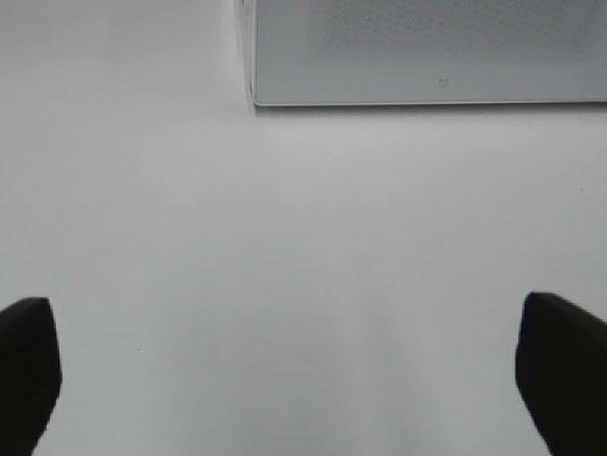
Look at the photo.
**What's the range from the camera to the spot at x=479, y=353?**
15.8 inches.

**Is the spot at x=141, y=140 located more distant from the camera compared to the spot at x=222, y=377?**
Yep.

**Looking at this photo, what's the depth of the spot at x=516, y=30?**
18.8 inches.

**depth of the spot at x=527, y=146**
20.6 inches.

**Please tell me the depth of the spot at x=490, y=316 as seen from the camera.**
16.5 inches.

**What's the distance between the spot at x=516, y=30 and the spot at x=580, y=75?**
3.6 inches.

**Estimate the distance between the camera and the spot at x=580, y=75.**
20.6 inches.

